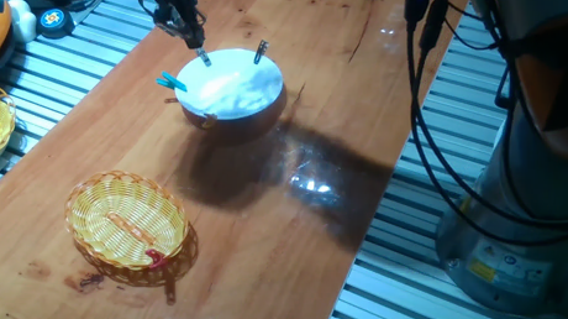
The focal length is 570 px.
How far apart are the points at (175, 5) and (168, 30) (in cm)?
3.4
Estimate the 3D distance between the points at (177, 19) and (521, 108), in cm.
44.1
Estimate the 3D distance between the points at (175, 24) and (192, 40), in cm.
6.6
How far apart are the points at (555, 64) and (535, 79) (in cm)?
2.2
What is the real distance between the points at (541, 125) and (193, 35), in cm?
48.5
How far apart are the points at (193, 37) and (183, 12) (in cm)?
4.3
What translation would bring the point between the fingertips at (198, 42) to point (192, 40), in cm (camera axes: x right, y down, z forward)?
-0.6, 0.2, -2.6
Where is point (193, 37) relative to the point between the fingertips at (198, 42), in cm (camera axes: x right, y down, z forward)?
-0.3, -0.1, -3.0
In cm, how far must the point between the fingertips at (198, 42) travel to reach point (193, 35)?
3.0
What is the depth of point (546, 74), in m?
0.482
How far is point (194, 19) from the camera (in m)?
0.815
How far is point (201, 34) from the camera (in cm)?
83.4
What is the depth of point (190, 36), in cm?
80.8
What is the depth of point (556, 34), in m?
0.465
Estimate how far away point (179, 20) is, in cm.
75.7
